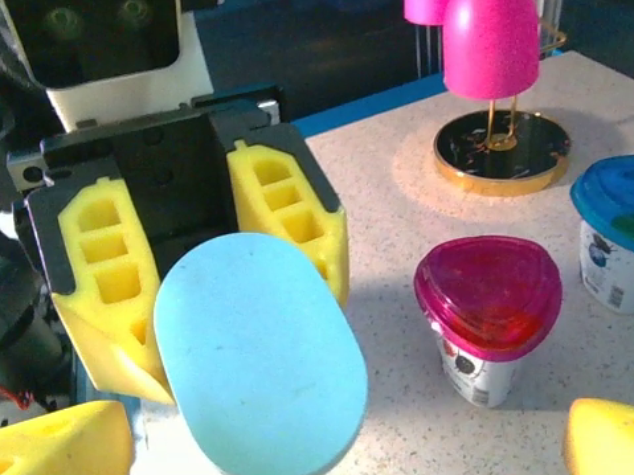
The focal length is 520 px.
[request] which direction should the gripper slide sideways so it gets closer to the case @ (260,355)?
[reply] Left.
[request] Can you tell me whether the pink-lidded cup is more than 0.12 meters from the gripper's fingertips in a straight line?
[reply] Yes.
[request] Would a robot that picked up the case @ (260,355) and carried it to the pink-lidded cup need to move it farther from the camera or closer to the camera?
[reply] Farther.
